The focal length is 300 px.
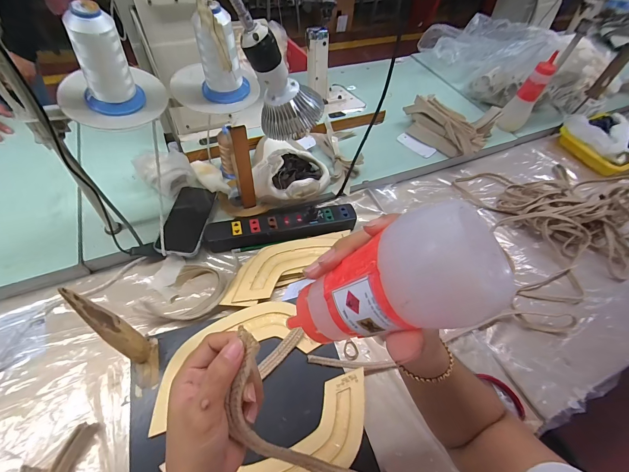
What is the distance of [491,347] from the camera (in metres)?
0.525

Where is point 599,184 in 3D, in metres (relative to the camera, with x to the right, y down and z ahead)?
(0.783, -0.140, 0.823)

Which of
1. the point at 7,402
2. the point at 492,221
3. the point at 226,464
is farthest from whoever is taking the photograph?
the point at 492,221

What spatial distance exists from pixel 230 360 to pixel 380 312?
13.0 centimetres

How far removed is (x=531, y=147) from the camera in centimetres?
88.6

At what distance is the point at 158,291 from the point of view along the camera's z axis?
53.7 centimetres

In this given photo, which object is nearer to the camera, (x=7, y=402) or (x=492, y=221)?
(x=7, y=402)

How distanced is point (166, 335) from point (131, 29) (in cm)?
56.2

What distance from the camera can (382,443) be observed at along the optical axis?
435 millimetres

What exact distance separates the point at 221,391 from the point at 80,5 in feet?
1.339

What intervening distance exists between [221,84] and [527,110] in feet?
2.675

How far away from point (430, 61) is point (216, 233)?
966 mm

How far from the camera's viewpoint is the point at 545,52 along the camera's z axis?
0.838 meters

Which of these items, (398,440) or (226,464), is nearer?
(226,464)

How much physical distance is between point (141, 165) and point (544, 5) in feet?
3.948

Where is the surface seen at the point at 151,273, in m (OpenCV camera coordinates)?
(-0.306, 0.070, 0.561)

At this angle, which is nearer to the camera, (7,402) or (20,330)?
(7,402)

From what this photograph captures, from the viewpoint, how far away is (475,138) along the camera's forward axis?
733mm

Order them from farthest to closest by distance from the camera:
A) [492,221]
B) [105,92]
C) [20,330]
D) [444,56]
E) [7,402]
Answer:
[444,56] → [492,221] → [20,330] → [7,402] → [105,92]

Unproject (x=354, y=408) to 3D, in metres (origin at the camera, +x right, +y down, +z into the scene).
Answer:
(0.058, 0.250, 0.433)

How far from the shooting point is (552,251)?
652 mm

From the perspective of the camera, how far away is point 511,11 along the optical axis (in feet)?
2.971

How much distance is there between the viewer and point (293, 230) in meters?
0.592
